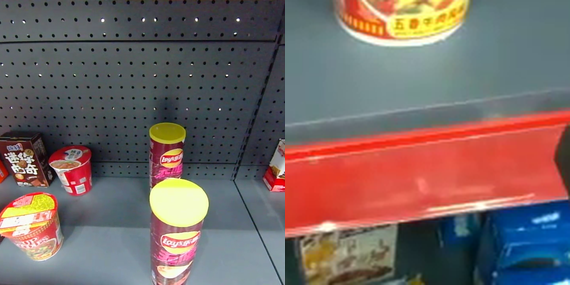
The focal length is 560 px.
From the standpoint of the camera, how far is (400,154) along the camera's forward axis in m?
0.234

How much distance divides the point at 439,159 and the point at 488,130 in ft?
0.077

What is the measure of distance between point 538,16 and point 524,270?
292mm

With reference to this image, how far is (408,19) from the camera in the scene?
26.0 cm

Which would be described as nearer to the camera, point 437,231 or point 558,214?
point 558,214

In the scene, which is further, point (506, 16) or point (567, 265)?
point (567, 265)

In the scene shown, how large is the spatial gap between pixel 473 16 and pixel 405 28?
4.6 cm

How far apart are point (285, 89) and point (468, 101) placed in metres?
0.079

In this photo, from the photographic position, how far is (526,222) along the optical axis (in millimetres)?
569

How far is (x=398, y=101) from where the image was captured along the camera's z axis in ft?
0.795

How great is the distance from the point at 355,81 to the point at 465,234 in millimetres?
461

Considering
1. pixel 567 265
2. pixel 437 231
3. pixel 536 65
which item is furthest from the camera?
pixel 437 231

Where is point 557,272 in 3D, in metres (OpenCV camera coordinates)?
(0.113, 0.117, 0.530)

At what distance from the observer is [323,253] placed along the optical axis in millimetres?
569

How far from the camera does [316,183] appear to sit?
227 millimetres

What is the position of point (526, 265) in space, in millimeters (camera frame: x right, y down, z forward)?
(92, 119, 563)

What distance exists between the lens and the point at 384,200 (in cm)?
23.9

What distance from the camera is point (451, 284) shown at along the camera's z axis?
656 mm

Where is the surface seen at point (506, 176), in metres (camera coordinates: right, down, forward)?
(0.032, 0.015, 0.253)

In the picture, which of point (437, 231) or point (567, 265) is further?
point (437, 231)

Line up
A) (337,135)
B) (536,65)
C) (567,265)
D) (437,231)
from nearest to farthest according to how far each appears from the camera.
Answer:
(337,135), (536,65), (567,265), (437,231)

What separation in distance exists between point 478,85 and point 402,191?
2.27 inches

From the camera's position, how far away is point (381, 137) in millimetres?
232
